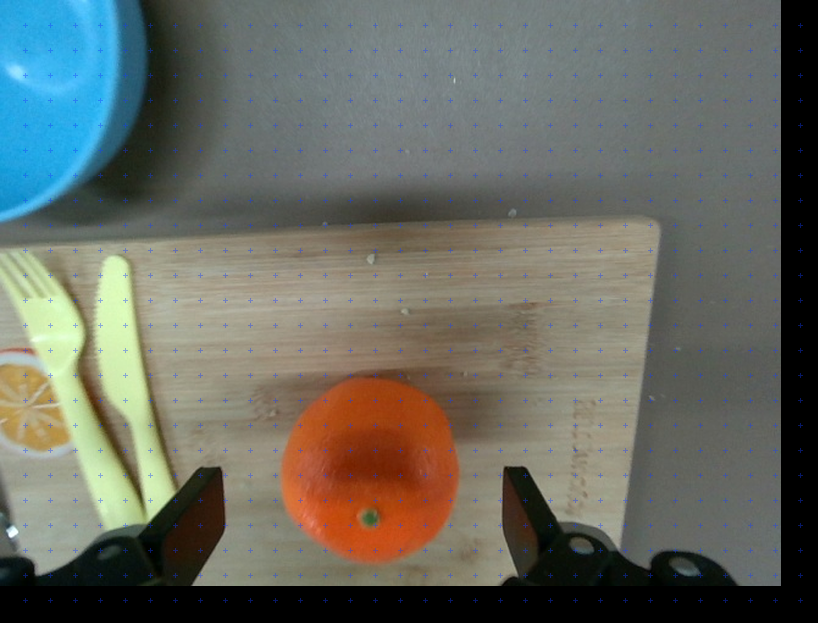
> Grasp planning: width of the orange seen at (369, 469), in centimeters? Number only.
6.9
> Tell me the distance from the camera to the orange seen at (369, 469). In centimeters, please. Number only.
17.1
